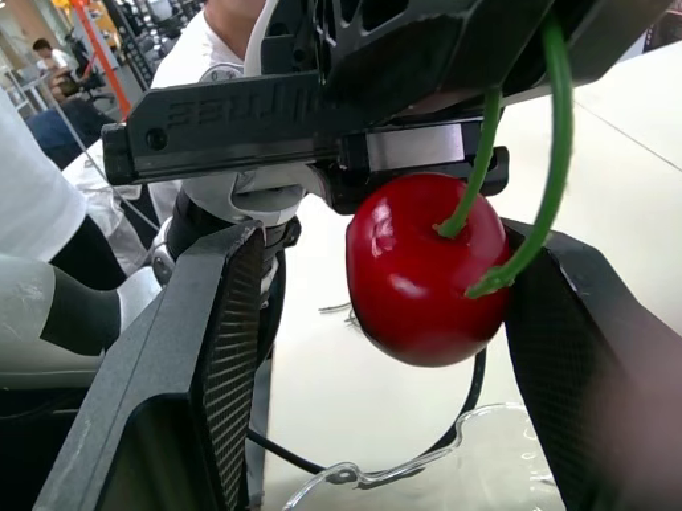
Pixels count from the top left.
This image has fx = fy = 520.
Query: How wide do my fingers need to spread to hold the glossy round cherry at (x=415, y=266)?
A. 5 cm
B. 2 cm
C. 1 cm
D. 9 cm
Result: B. 2 cm
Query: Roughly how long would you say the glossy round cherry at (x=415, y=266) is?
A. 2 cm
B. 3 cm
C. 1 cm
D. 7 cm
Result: B. 3 cm
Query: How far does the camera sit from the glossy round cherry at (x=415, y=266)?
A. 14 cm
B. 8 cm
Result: B. 8 cm
